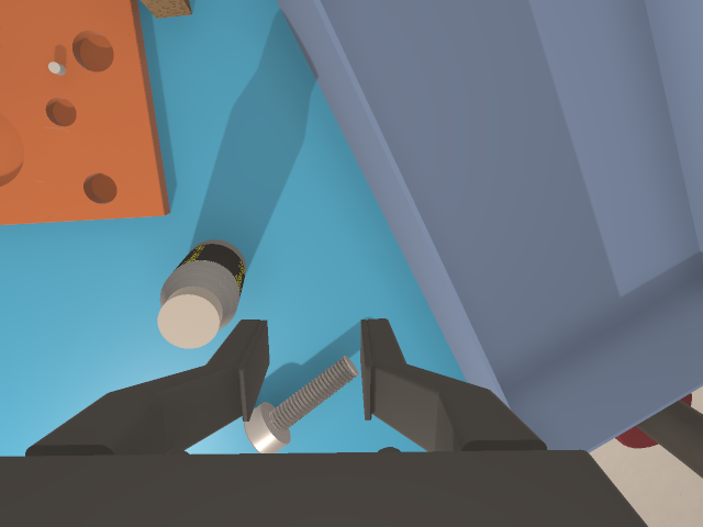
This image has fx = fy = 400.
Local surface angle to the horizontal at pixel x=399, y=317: 0 degrees
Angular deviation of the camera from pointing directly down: 19 degrees
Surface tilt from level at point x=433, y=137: 0 degrees
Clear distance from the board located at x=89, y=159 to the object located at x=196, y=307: 1 inch
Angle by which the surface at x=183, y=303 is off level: 0 degrees
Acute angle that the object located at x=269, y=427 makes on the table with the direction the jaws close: 36 degrees
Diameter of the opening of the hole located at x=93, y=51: 1 inch
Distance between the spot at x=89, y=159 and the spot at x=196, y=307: 5 inches
